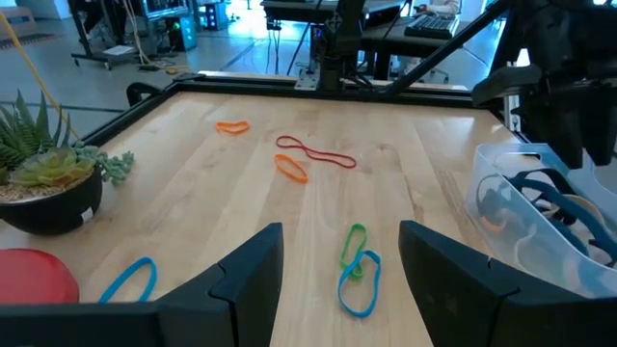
1. Under 60 centimeters from my fingertips to the plant located at 54,168? Yes or no?
Yes.
